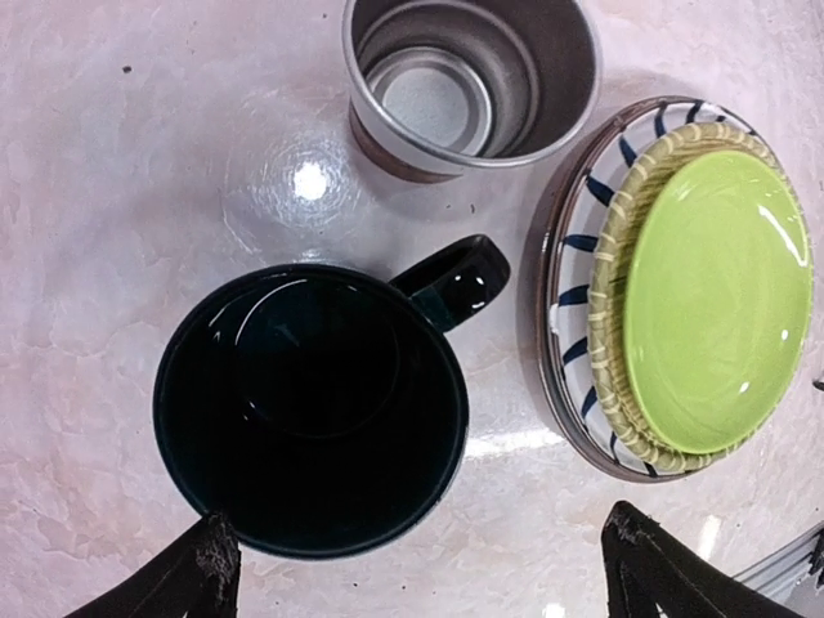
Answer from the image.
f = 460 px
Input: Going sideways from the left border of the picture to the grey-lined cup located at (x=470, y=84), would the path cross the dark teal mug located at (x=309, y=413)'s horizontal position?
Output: Yes.
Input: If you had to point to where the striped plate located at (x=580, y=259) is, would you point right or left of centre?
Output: Right.
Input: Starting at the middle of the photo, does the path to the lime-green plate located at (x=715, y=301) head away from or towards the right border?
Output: Towards.
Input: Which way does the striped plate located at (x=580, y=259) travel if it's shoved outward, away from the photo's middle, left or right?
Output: Right.
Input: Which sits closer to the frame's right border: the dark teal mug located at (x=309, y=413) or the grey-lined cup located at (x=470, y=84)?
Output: The grey-lined cup.
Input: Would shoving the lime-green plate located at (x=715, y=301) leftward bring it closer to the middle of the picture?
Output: Yes.
